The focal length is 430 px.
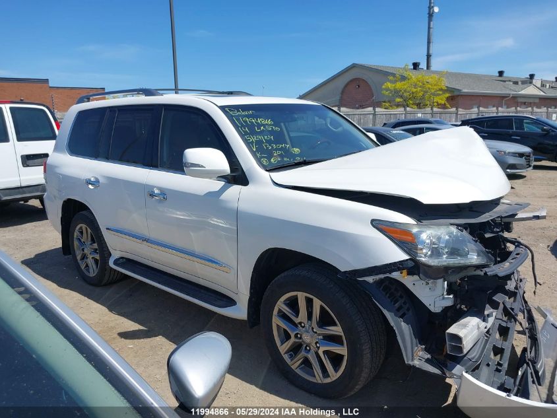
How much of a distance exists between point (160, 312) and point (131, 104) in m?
2.01

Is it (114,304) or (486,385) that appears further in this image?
(114,304)

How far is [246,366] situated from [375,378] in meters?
0.94

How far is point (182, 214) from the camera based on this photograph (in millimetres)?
3335

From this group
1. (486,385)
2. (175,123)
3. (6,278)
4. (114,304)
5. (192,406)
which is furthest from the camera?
(114,304)

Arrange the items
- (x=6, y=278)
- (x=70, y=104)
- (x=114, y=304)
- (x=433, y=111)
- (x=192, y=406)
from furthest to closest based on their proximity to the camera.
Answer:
1. (x=70, y=104)
2. (x=433, y=111)
3. (x=114, y=304)
4. (x=6, y=278)
5. (x=192, y=406)

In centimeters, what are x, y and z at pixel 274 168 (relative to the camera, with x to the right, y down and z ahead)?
(-3, -29, 305)

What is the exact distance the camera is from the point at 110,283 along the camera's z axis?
4.69 metres

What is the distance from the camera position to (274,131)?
3.40m

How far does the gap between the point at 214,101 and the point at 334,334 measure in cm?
204

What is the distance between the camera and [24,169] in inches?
305

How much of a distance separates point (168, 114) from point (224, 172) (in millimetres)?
1105

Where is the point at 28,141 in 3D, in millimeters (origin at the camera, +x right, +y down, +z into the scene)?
(-4574, -1233, 7844)

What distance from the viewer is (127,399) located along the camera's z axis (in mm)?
1277

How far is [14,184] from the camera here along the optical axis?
7.63 m

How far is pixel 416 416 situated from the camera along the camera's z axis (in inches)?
103

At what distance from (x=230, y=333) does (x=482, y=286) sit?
205 cm

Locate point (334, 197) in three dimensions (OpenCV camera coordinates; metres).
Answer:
(0.34, -0.07, 2.59)

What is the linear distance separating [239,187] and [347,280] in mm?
1037

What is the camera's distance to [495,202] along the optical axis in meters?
2.85

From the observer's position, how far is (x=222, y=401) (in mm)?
2830

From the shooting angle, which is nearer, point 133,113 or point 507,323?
point 507,323

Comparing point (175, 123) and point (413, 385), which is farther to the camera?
point (175, 123)
